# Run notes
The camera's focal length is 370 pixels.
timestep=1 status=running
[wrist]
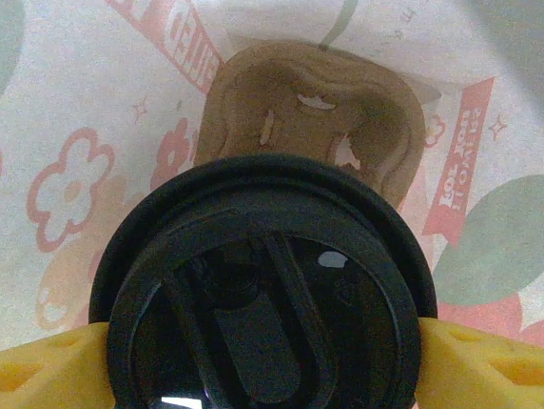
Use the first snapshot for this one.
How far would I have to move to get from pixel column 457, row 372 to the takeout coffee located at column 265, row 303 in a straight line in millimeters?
Somewhere around 40 millimetres.
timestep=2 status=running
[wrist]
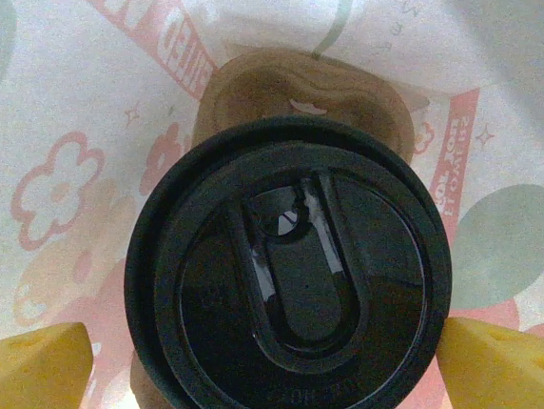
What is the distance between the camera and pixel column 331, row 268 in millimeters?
Maybe 91 millimetres.
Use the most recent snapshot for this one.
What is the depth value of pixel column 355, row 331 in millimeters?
Around 90 millimetres.
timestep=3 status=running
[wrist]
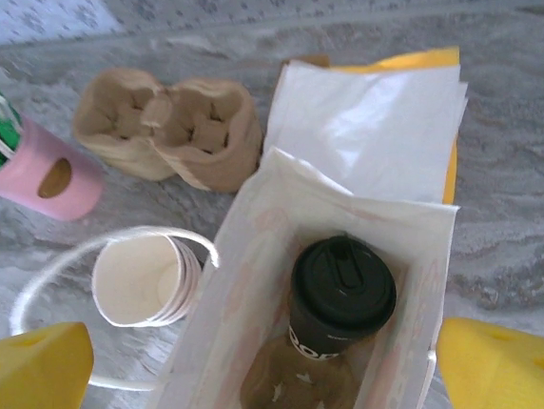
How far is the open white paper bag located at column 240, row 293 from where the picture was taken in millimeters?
Depth: 281 millimetres.
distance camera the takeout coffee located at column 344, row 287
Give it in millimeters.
About 301 millimetres.
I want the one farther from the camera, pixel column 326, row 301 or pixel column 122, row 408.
Pixel column 122, row 408 is more distant.
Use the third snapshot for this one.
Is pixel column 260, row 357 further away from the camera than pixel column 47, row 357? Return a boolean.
true
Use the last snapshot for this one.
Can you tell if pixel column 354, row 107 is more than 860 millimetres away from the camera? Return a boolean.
false
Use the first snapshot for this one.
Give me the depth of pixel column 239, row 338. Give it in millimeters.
That's 85 millimetres.
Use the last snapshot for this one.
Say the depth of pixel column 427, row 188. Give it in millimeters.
Around 401 millimetres.
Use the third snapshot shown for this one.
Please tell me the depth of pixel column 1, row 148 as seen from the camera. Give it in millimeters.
Pixel column 1, row 148 sits about 391 millimetres away.
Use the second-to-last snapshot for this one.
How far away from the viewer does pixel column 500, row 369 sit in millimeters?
Looks like 73 millimetres.
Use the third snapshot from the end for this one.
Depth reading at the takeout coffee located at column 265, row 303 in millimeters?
84 millimetres from the camera.
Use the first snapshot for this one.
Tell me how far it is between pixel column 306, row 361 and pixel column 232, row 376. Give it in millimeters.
My estimate is 17 millimetres.
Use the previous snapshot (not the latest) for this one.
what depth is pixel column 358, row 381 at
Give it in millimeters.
Depth: 92 millimetres.
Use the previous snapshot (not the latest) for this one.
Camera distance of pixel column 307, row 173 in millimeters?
It's roughly 89 millimetres from the lens.
